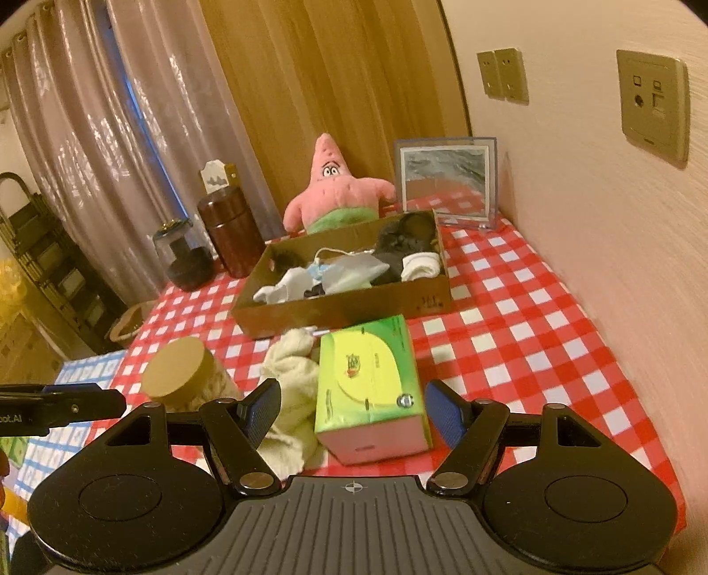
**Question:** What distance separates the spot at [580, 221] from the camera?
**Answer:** 34.8cm

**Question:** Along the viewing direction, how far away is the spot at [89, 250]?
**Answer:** 175.3cm

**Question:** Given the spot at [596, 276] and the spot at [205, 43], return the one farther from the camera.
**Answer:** The spot at [205, 43]

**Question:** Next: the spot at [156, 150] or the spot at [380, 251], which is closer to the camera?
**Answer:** The spot at [380, 251]

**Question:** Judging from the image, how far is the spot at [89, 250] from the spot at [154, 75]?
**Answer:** 130.7cm

